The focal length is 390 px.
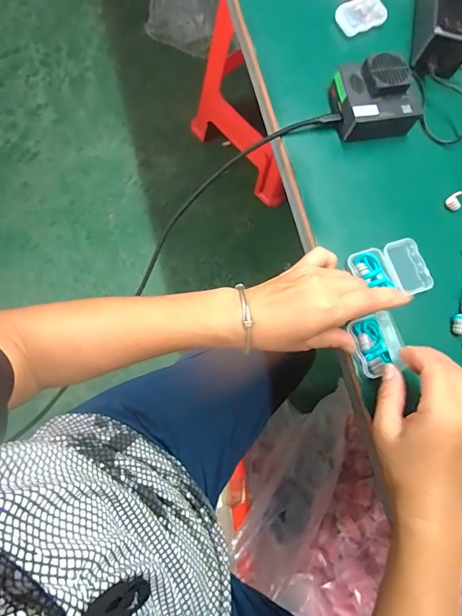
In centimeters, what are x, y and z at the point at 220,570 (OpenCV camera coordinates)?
(-1.0, 26.5, 39.1)

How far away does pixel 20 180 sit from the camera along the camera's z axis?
1.146 meters

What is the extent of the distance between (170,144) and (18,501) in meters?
1.188

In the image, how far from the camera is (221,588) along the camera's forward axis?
383mm

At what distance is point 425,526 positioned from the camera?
272mm

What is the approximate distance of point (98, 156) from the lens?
117.5cm

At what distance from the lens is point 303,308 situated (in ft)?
1.025

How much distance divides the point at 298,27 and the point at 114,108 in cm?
92.3

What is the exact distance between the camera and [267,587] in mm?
578

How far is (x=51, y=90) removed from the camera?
1.215 meters

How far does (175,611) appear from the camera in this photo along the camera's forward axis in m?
0.317

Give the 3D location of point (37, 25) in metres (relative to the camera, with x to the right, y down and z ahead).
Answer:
(-0.638, -0.929, 1.276)

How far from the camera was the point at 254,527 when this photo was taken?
54.9 centimetres

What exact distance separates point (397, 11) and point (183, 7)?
1049 mm

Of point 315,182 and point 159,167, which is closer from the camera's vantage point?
point 315,182

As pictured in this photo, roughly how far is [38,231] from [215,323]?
979 millimetres

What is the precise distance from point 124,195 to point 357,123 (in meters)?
0.918

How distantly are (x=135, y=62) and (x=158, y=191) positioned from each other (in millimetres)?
448

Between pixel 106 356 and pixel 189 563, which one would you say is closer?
pixel 106 356

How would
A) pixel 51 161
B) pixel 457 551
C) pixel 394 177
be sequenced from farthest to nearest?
pixel 51 161, pixel 394 177, pixel 457 551

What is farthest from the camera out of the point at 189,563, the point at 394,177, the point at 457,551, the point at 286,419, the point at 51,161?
the point at 51,161

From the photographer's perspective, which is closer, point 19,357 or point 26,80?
point 19,357

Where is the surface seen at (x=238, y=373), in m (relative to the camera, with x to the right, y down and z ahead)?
(0.011, 0.094, 0.556)
